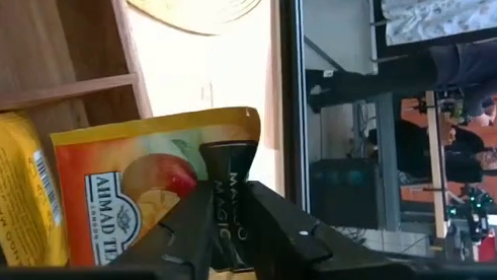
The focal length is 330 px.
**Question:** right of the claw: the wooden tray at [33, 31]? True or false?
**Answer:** False

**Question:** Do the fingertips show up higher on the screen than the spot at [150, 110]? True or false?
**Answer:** False

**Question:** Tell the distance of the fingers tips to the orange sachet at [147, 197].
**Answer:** 1 inch

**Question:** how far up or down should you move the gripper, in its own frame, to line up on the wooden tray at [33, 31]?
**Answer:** Up by 51 mm

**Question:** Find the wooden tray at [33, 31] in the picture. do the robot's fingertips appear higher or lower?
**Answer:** Lower

